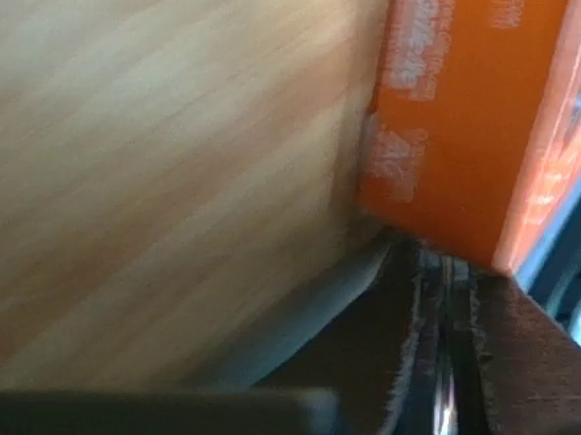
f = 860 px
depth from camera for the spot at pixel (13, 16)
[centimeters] The spot at pixel (13, 16) lies at roughly 5.6 centimeters from the camera.
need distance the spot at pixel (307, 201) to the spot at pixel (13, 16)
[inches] The segment joining the spot at pixel (307, 201) and the spot at pixel (13, 16) has a length of 2.2 inches.
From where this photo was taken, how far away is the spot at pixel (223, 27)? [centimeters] The camera is separated from the spot at pixel (223, 27) by 7.5 centimeters.
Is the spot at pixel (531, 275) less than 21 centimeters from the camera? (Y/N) N
